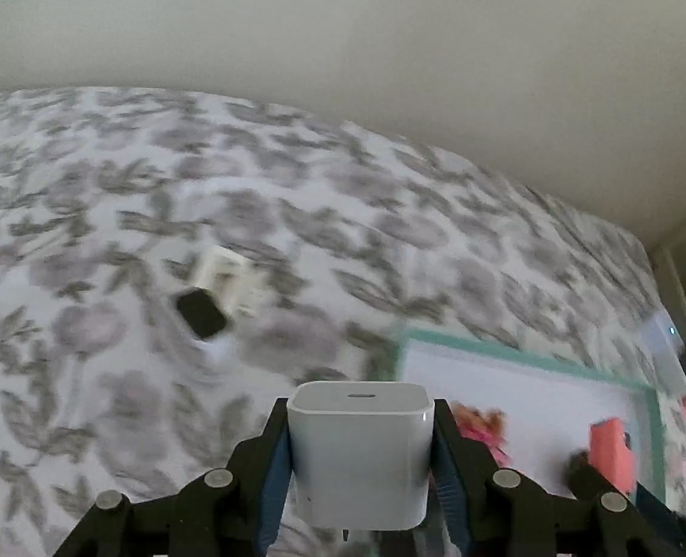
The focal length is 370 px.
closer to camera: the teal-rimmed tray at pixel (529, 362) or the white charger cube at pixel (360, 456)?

the white charger cube

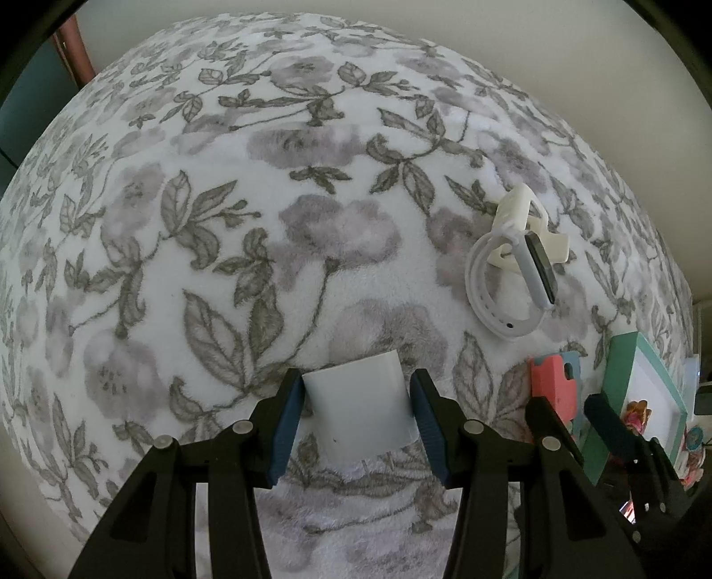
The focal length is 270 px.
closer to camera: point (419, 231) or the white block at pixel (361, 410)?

the white block at pixel (361, 410)

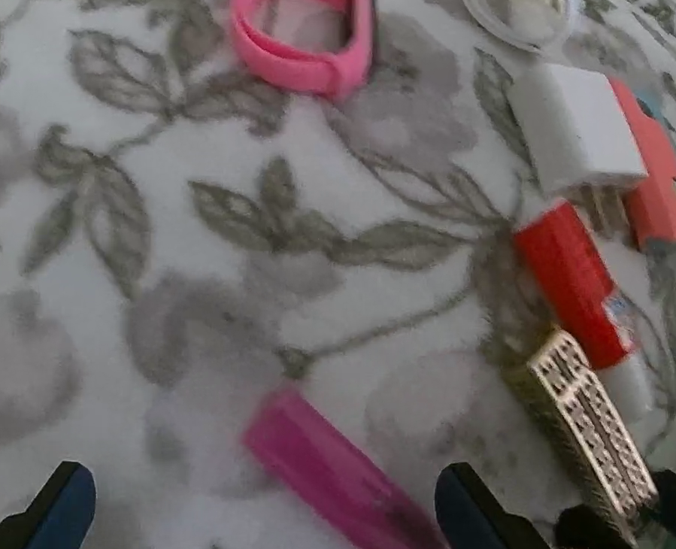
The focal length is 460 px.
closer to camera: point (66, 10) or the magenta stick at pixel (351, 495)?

the magenta stick at pixel (351, 495)

